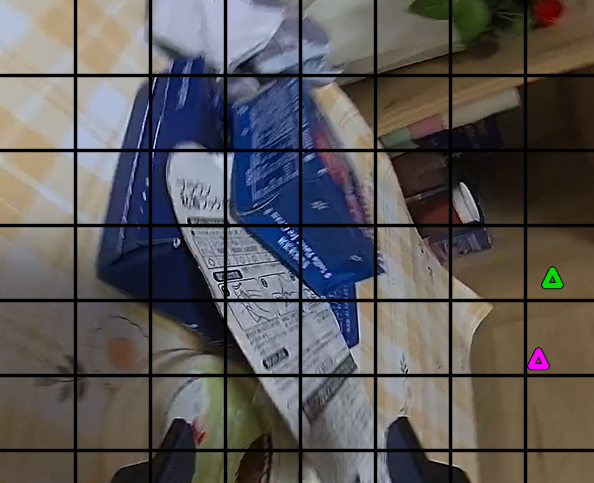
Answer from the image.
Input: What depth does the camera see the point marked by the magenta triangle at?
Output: 72.8 centimeters.
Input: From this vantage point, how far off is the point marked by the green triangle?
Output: 69.0 centimeters.
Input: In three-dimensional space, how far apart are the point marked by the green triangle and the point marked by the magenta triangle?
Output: 16.4 centimeters.
